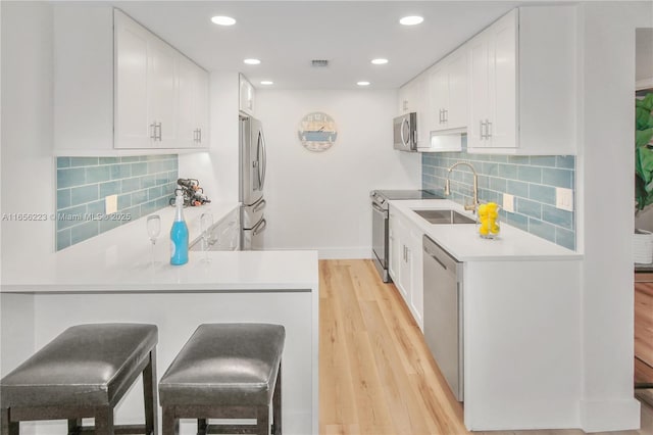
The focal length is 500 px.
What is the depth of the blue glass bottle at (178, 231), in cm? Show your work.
Edges: (179, 188), (179, 265)
Real span ~ 35.2 cm
Apparent span = 265 - 188 = 77 px
Distance from the camera = focal length * real span / apparent span = 500 * 35.2 / 77 = 228.6 cm
